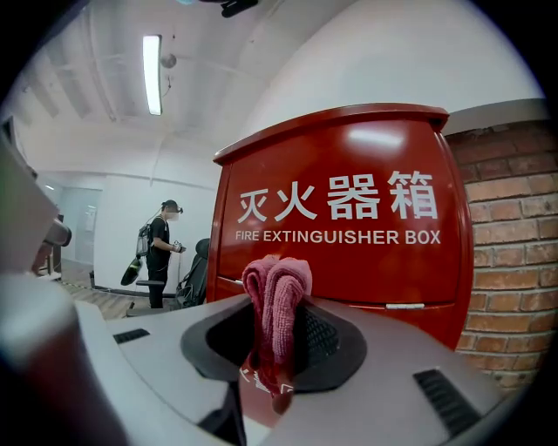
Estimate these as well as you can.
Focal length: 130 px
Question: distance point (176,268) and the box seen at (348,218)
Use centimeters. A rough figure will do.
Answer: 270 centimeters

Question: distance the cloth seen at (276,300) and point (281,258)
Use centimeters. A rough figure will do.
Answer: 6 centimeters

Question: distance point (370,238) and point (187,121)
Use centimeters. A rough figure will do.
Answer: 304 centimeters

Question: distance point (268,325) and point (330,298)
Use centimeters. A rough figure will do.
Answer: 6 centimeters

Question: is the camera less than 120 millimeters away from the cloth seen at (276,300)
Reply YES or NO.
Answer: YES

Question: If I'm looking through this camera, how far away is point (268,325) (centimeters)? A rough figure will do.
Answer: 8 centimeters

